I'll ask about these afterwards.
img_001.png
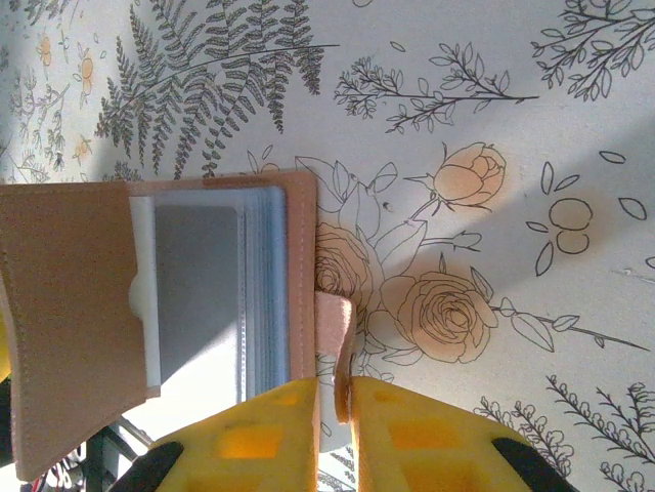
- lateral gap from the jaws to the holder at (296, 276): left by 12 millimeters
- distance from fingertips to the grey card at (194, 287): 82 millimeters
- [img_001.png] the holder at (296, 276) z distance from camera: 136 millimeters
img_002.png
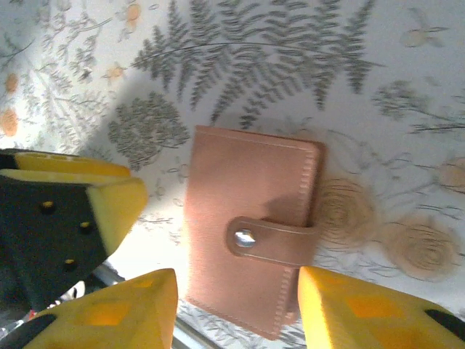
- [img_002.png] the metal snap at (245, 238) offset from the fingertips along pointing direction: 49 millimeters
